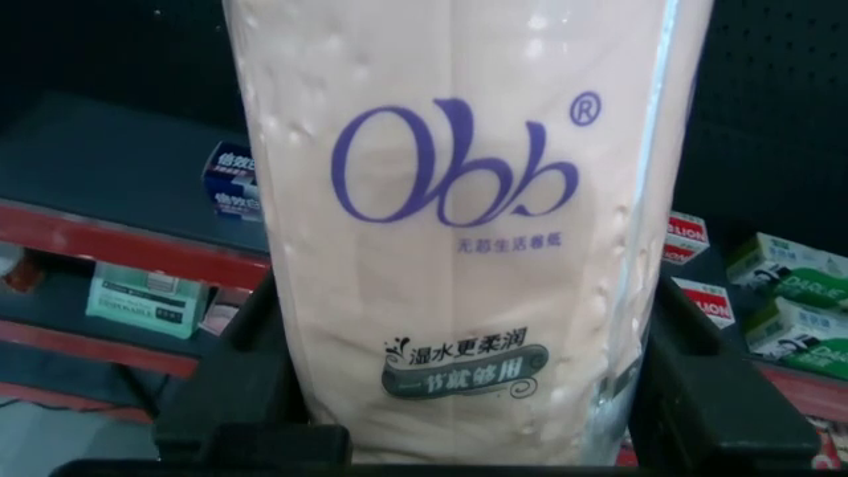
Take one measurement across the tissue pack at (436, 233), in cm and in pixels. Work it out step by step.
Physical size ~ 6.5 cm
Edge pixels: (266, 233), (664, 233)
Size in the image = 664 - 266 = 398 px
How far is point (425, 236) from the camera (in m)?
0.063
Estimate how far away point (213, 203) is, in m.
0.394
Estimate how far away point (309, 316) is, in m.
0.074
